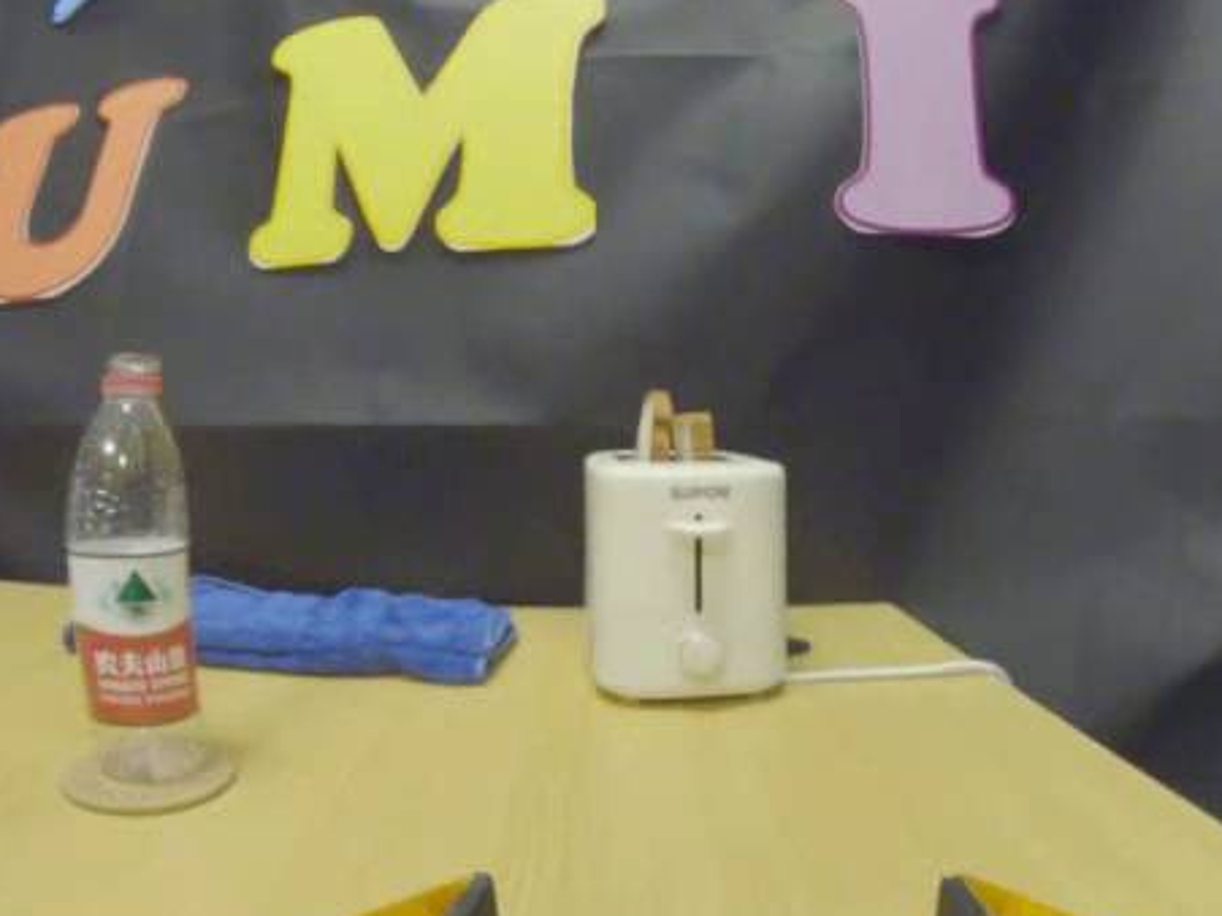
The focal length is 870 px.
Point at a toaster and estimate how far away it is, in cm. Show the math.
Pixel: (686, 573)
Edges: (583, 547), (787, 547)
Span in pixels = 787 - 583 = 204 px
Physical span: about 12.6 cm
Depth = focal length * physical span / span in pixels = 870 * 12.6 / 204 = 53.7 cm
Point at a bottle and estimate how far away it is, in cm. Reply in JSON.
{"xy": [131, 600], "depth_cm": 32.8}
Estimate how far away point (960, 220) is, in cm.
67.9
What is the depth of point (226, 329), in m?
0.717
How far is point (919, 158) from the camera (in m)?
0.676
